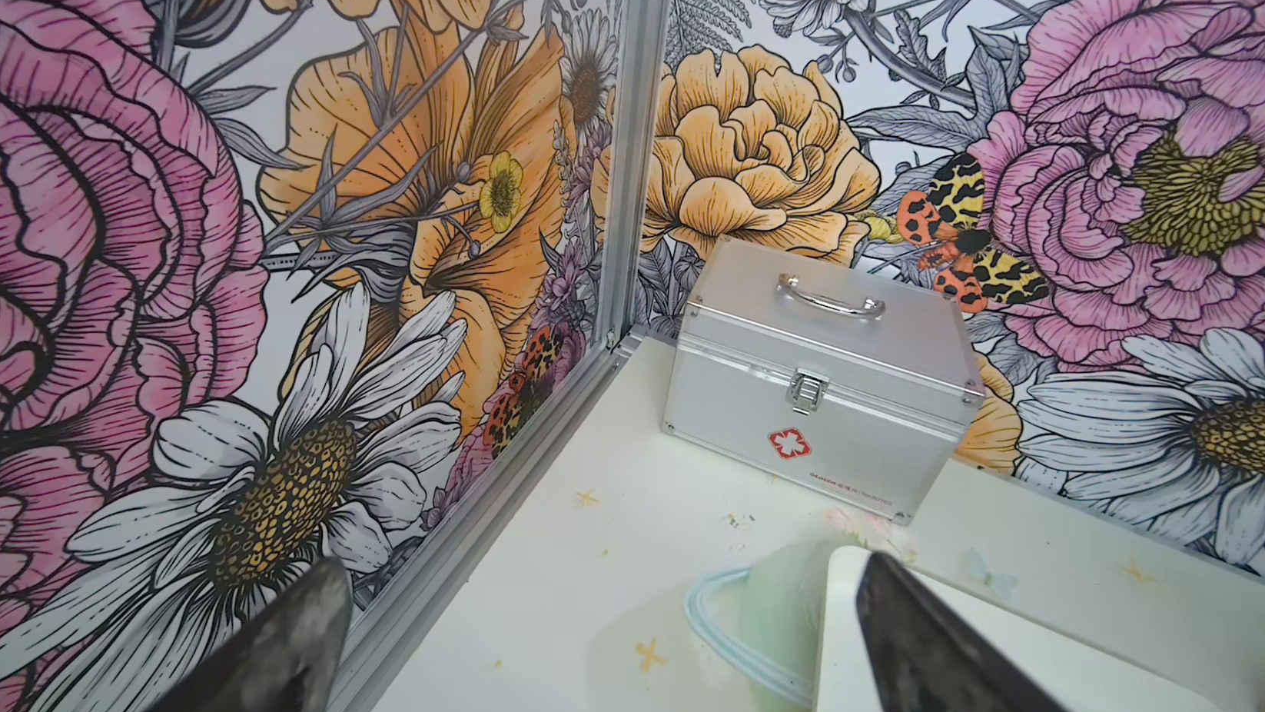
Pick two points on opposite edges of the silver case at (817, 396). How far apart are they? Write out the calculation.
Real span ≈ 21.4 cm
Opposite edges: (786, 478), (865, 274)
Span in the image = sqrt((865 - 786)^2 + (478 - 274)^2) = 219 px
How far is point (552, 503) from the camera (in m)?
0.49
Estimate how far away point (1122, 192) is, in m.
0.44
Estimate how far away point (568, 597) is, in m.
0.42
